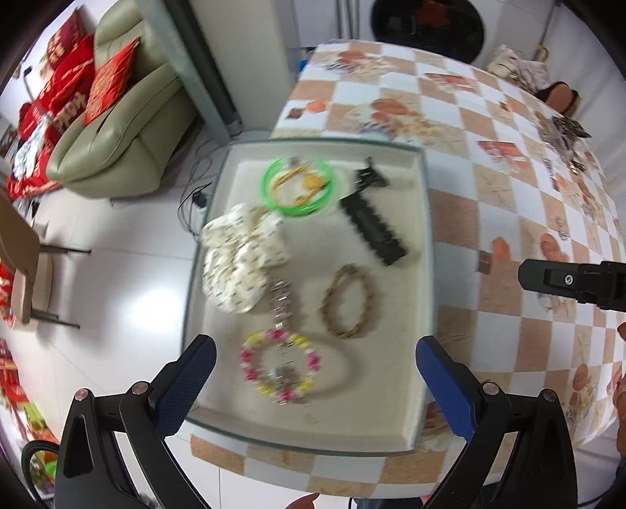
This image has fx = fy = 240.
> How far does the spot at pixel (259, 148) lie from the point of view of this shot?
24.8cm
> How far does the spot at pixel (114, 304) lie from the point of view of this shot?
87.4cm
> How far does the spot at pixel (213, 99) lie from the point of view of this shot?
75.0cm
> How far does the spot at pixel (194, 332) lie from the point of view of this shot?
20.5cm
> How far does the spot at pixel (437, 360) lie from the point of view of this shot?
8.6cm
